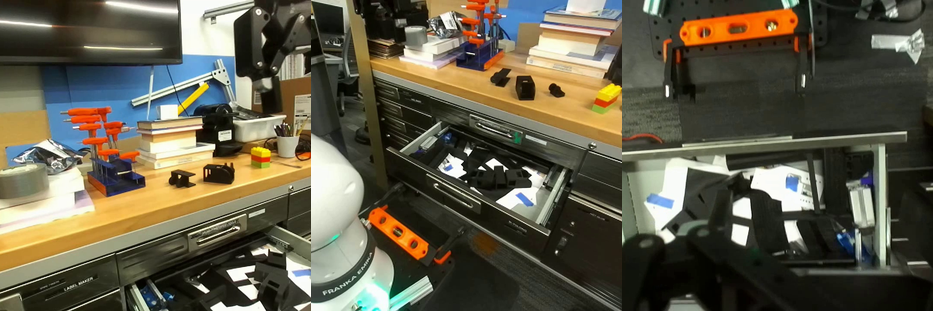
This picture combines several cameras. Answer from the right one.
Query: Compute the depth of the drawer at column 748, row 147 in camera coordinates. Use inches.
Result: Somewhere near 21.5 in.
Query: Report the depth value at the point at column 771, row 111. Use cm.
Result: I'd say 129.0 cm.
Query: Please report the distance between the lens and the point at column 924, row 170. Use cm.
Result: That's 111.0 cm.
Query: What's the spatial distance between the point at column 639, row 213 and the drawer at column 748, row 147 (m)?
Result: ~0.305 m
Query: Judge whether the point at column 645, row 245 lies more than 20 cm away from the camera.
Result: nope
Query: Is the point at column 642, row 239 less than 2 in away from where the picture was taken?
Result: nope
